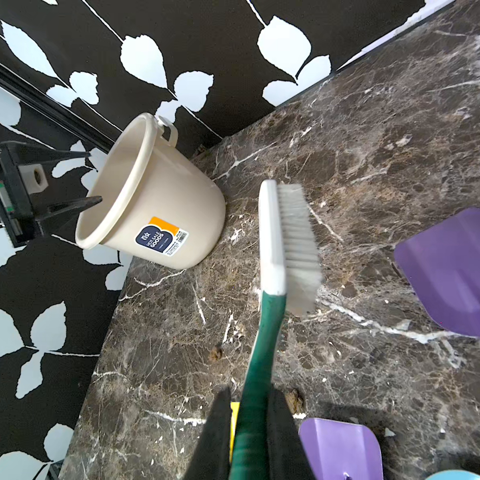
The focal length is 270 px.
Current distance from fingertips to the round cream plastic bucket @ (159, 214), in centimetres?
32.6 cm
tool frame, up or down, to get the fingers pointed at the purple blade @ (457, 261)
Down
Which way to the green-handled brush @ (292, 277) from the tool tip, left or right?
Right
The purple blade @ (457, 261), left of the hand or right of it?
Right
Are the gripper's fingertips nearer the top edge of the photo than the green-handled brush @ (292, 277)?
No
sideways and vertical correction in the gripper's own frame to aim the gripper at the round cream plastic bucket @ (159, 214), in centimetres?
12.8 cm to the left, 4.4 cm down
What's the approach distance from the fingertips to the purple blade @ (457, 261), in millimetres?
132 mm
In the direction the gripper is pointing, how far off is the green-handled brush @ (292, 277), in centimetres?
4.4 cm
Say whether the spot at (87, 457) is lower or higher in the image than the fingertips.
Lower
